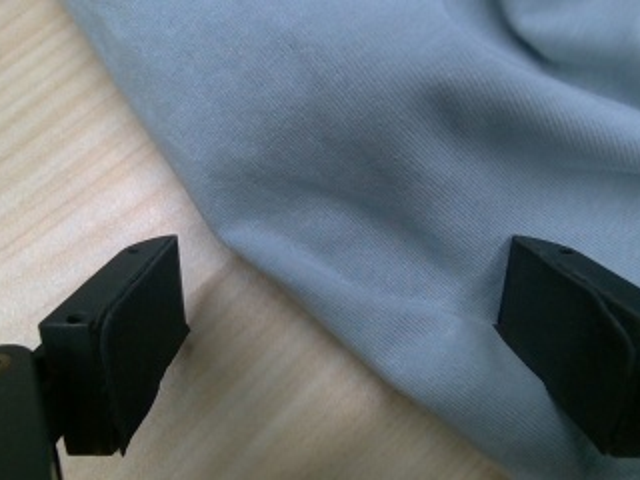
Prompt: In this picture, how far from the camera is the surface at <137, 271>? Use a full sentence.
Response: In camera coordinates, the surface at <137, 271> has a depth of 2.9 in.

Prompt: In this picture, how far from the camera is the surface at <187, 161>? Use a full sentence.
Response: In camera coordinates, the surface at <187, 161> has a depth of 3.7 in.

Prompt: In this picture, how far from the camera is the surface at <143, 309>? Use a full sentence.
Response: In camera coordinates, the surface at <143, 309> has a depth of 2.8 in.

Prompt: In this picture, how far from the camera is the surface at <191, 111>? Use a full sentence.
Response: In camera coordinates, the surface at <191, 111> has a depth of 3.7 in.

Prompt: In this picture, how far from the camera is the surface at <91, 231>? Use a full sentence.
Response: In camera coordinates, the surface at <91, 231> has a depth of 4.3 in.

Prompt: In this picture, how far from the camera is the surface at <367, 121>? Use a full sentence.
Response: In camera coordinates, the surface at <367, 121> has a depth of 3.6 in.

